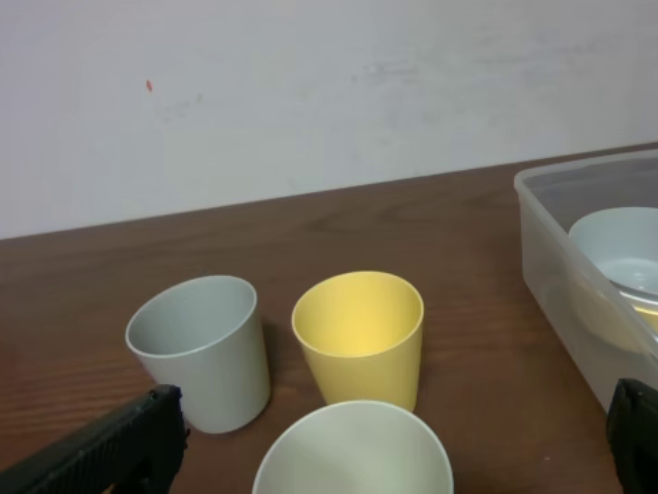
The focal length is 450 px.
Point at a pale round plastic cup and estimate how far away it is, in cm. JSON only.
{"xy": [193, 335], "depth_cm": 30.7}
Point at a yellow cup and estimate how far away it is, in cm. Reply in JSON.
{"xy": [358, 314], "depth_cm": 30.0}
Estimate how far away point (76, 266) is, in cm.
49.9
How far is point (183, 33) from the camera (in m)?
0.480
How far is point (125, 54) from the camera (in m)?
0.484
